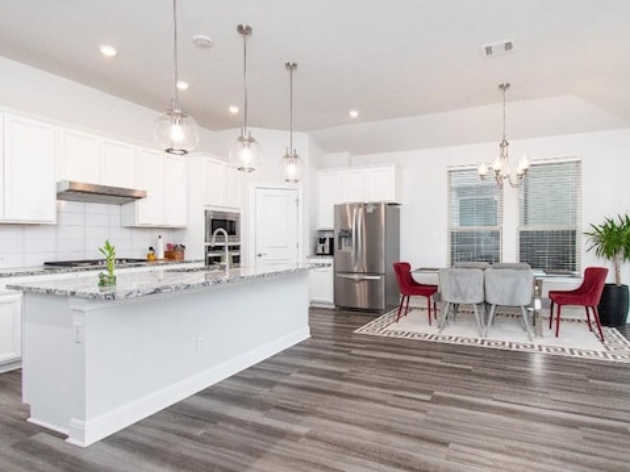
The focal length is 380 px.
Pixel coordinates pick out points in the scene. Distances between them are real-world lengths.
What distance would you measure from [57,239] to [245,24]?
3.20 metres

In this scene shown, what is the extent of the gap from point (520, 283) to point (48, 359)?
4344 millimetres

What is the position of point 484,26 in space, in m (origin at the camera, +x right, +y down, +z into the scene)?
(1.45, -1.78, 3.09)

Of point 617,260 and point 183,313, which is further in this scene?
point 617,260

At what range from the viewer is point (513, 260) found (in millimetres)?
5920

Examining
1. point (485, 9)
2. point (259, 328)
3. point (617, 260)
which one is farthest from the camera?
point (617, 260)

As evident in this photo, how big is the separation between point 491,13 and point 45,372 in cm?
411

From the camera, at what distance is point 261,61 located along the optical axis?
3.94 meters

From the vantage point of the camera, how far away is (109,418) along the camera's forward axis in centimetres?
253

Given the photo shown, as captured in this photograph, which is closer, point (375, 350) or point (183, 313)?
point (183, 313)

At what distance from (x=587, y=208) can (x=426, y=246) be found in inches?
97.9

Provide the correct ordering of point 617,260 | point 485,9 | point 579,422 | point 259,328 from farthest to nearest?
point 617,260 > point 259,328 > point 485,9 > point 579,422

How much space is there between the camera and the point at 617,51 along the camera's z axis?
3327mm

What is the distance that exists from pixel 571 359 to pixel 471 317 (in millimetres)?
1868

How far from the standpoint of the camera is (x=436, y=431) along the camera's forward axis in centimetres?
236

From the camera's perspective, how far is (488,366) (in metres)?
3.49

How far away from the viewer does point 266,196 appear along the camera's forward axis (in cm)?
645

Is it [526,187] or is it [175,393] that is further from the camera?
[526,187]

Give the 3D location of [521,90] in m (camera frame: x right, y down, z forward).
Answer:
(2.55, -1.80, 4.45)

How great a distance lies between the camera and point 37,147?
13.3 feet

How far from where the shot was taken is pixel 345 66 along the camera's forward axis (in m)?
4.00

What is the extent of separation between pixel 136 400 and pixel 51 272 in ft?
6.32

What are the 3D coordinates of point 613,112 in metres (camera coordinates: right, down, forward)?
(3.99, -1.65, 4.73)
